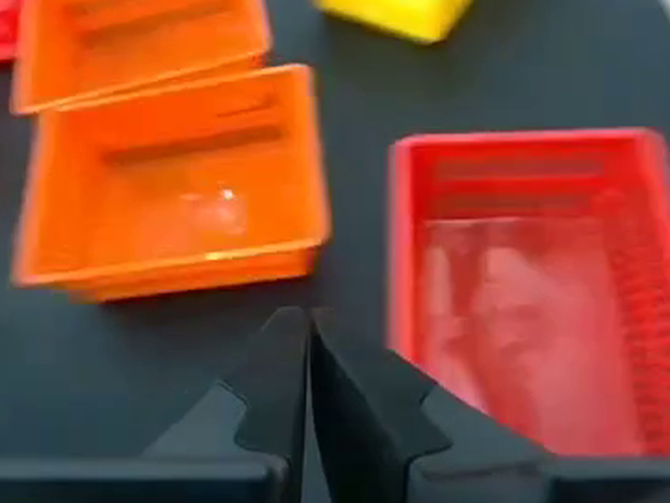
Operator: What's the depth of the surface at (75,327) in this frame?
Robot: The surface at (75,327) sits about 32.5 cm away.
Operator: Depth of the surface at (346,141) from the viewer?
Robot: Around 36.6 cm.
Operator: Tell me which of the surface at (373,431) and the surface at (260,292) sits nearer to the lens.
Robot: The surface at (373,431).
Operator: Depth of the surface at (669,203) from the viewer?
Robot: The surface at (669,203) sits about 26.5 cm away.
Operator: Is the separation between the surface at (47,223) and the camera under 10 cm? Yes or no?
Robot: No.
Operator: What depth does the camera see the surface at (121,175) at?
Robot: Approximately 36.5 cm.
